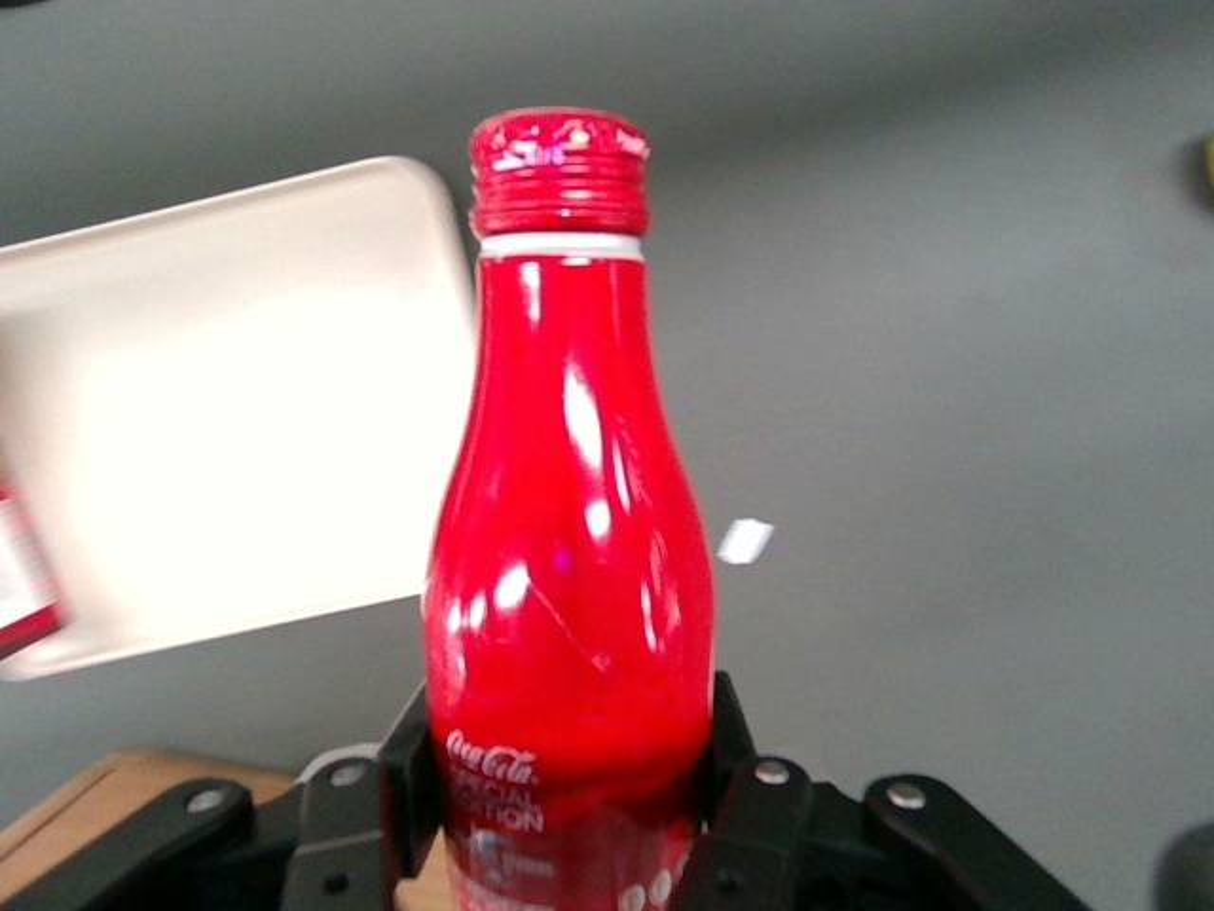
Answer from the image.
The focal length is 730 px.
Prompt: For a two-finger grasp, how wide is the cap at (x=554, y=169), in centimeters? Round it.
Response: 2

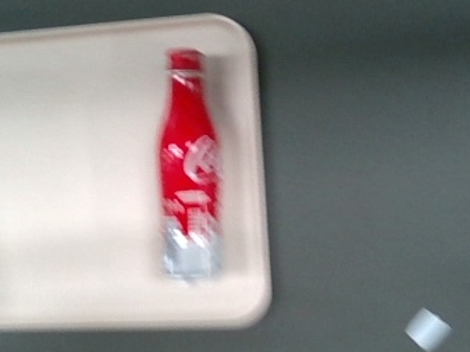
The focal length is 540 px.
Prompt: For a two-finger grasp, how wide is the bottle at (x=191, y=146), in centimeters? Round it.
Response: 5

